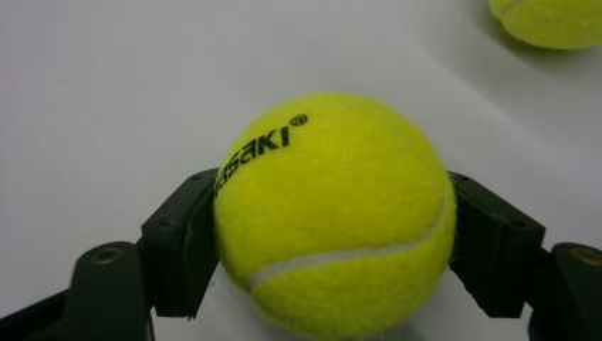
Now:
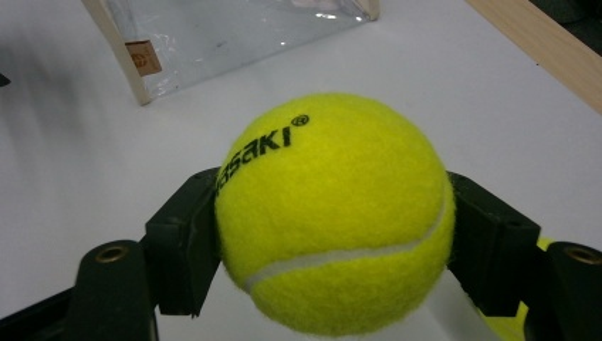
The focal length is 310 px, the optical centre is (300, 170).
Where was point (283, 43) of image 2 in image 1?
out of view
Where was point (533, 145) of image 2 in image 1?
out of view
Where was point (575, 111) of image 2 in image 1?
out of view
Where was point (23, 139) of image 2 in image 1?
out of view
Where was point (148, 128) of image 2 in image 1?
out of view
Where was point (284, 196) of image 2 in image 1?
moved
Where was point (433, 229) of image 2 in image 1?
on the gripper
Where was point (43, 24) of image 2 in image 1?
out of view
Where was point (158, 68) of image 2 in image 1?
out of view
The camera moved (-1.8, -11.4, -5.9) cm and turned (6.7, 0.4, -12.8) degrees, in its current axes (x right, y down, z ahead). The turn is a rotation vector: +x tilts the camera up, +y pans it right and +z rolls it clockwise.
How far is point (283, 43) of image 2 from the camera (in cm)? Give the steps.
Match in image 1: out of view, so can't triangulate
Estimated depth: about 30.5 cm
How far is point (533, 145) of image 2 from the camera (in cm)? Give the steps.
Match in image 1: out of view, so can't triangulate
Estimated depth: about 26.3 cm
